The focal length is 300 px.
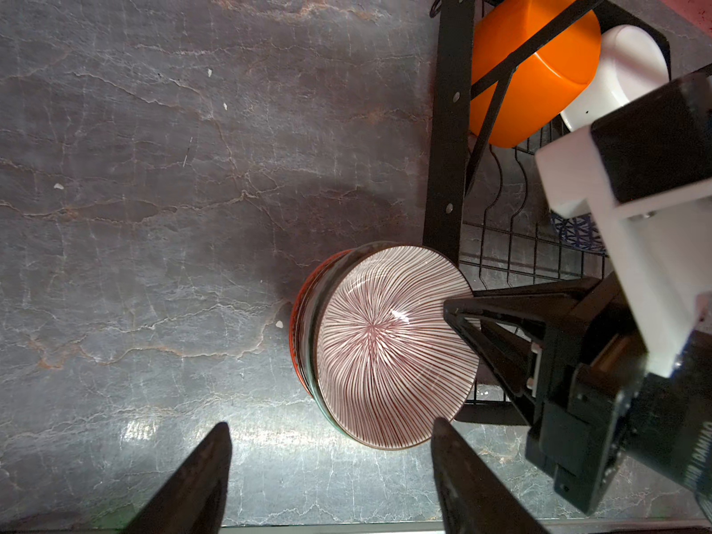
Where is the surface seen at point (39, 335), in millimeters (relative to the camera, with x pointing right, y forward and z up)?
(-219, 189, -45)

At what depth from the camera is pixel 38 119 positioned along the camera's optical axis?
197mm

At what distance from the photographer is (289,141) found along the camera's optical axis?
0.878 feet

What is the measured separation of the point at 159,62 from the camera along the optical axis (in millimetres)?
231

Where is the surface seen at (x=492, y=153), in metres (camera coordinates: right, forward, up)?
(0.152, 0.353, 0.120)

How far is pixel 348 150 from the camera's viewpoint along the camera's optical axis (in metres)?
0.289

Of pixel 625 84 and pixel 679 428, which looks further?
pixel 625 84

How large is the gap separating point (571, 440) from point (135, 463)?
26.7 centimetres

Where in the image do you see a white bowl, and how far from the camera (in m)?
(629, 70), 0.332 m

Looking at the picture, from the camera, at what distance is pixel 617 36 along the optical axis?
330 mm

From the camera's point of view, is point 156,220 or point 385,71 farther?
point 385,71

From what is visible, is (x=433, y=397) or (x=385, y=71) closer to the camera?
(x=433, y=397)

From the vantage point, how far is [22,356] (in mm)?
185

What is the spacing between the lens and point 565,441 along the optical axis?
0.418 feet

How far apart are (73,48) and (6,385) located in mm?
231

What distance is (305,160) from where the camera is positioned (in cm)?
27.2

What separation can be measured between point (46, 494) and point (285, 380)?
0.170 meters

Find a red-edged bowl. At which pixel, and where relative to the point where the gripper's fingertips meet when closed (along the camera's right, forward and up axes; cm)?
(294, 323), offset (-3.4, 10.5, 1.4)

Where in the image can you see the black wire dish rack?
(444, 139)

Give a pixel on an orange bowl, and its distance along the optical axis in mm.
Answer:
[532,79], 250 mm

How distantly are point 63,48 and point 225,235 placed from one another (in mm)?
174
